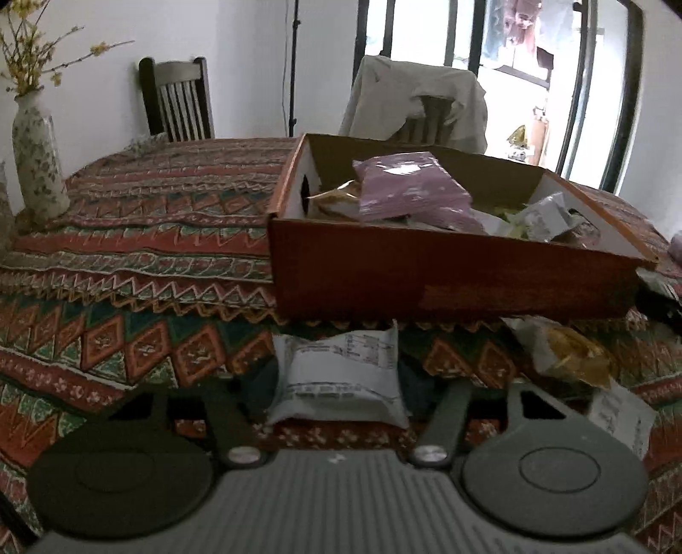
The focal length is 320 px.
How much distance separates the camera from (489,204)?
0.383 metres

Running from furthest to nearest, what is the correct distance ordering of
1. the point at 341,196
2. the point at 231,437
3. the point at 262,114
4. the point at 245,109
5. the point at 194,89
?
the point at 262,114 > the point at 245,109 > the point at 194,89 > the point at 341,196 > the point at 231,437

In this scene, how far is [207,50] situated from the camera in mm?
910

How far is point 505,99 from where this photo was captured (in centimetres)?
284.7

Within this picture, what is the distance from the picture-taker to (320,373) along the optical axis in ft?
0.444

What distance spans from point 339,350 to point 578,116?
264.8 cm

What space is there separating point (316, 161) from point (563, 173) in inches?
98.80

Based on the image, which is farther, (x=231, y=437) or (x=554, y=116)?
(x=554, y=116)

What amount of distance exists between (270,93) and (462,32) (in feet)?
4.212

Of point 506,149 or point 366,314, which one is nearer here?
point 366,314

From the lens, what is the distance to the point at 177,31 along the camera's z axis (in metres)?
0.668

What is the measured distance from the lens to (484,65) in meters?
1.836

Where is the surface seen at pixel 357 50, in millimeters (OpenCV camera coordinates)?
(114, -1369, 1509)

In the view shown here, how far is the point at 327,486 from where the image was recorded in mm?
50

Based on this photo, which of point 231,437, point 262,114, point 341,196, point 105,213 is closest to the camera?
point 231,437

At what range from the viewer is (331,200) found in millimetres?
228

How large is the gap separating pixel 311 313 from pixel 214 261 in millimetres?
104

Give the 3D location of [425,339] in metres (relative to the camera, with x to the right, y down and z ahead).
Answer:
(0.054, 0.035, 0.193)

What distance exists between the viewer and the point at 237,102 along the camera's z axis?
4.507 ft

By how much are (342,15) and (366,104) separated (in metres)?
0.942

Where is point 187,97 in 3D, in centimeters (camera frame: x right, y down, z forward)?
(-48.5, -59.8, 81.3)

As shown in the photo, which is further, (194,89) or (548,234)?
(194,89)

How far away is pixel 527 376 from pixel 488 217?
0.546 feet
